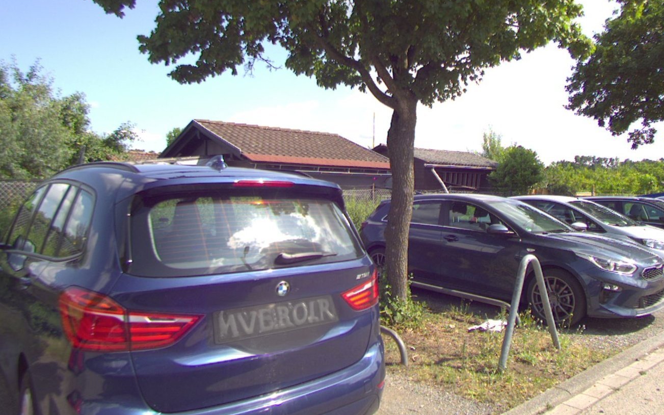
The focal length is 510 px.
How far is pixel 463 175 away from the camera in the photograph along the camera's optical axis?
705 inches

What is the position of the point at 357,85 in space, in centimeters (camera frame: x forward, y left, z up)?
(557, -29, 130)

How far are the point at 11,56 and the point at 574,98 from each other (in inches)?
719

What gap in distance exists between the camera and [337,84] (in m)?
5.79

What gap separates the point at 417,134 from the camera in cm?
549

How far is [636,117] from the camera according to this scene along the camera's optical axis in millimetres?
17664

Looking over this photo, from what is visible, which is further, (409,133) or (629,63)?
(629,63)

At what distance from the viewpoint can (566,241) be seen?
5.76m

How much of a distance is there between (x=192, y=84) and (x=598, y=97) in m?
15.8

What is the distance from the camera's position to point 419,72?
18.1 feet

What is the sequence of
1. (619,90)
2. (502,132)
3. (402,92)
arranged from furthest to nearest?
(502,132)
(619,90)
(402,92)

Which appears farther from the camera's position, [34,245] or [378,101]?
[378,101]

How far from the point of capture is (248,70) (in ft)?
20.8

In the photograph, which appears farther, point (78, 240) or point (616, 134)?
point (616, 134)

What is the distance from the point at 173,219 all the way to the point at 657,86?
60.9 ft

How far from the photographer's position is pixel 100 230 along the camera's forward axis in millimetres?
3575

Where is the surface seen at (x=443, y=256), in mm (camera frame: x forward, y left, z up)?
(6853, -1518, -638)

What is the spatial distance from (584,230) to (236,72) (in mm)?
4884

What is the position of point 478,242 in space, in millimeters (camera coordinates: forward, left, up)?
(6442, -1881, -430)

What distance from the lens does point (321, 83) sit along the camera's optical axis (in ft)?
19.2

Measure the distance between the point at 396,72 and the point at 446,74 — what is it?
0.61 metres

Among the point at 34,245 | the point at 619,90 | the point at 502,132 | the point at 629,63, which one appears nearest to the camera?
the point at 34,245

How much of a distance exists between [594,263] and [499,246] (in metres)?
1.09
